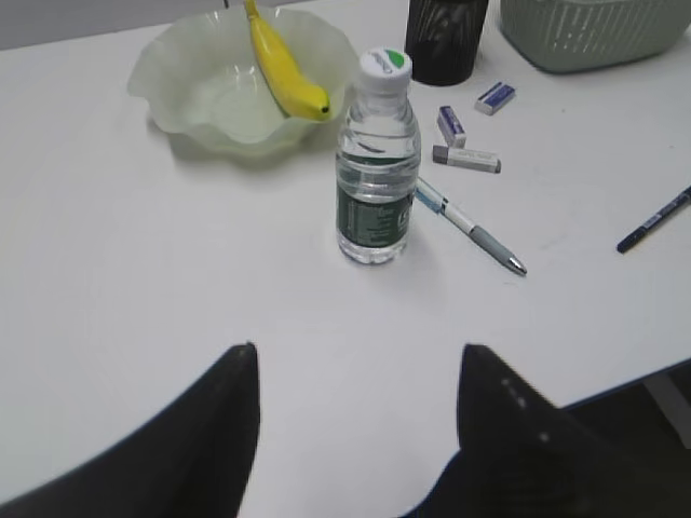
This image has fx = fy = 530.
Please estimate the fingertips' distance from the bottle. Use centimeters. Answer in a sentence.
=> Measured at the fingertips, my distance to the bottle is 23.6 cm.
